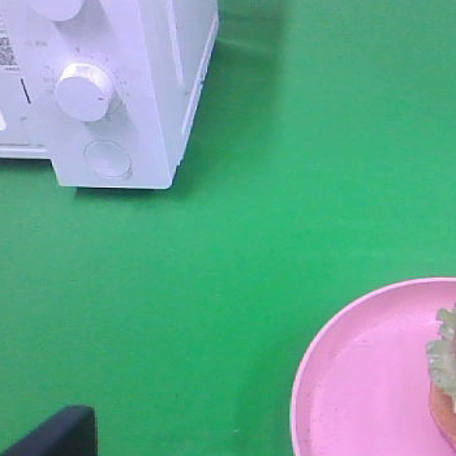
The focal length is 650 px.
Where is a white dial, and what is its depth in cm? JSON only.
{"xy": [85, 89], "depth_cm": 43.8}
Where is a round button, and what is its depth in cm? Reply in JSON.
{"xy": [108, 159], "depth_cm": 50.1}
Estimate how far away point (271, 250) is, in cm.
48.5
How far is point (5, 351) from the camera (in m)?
0.43
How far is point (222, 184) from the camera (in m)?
0.54
